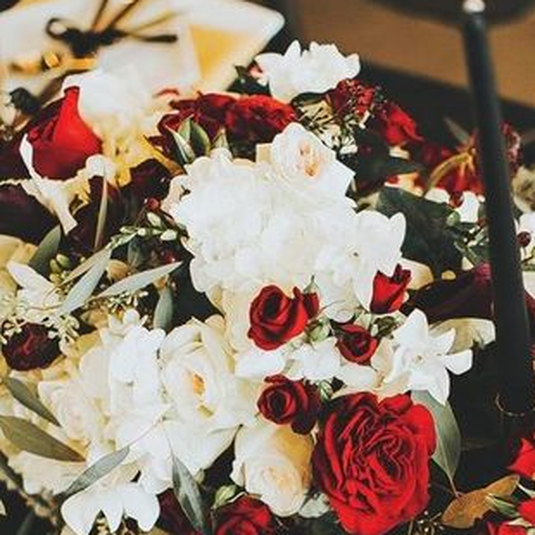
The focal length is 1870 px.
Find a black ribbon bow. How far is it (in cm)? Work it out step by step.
Location: (97, 38)
Edge pixels: (47, 33), (176, 38)
Apparent span = √((176 - 47)² + (38 - 33)²) = 129 px
Real span ≈ 12.0 cm
Depth = focal length · real span / apparent span = 1870 · 12.0 / 129 = 174.0 cm
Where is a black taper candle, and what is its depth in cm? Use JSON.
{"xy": [497, 221], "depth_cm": 106.4}
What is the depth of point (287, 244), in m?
1.183
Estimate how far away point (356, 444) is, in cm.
117.0
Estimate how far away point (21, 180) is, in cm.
132.0
